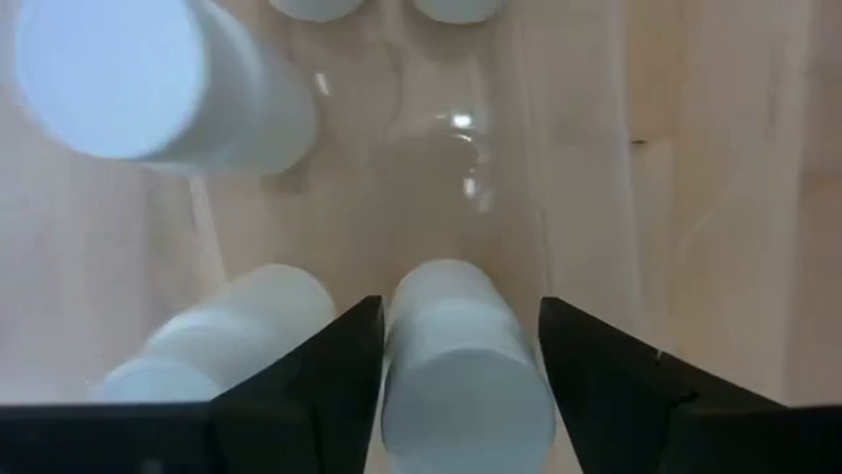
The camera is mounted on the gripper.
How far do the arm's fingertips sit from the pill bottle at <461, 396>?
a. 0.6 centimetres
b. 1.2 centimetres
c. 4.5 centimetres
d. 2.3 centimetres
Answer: d
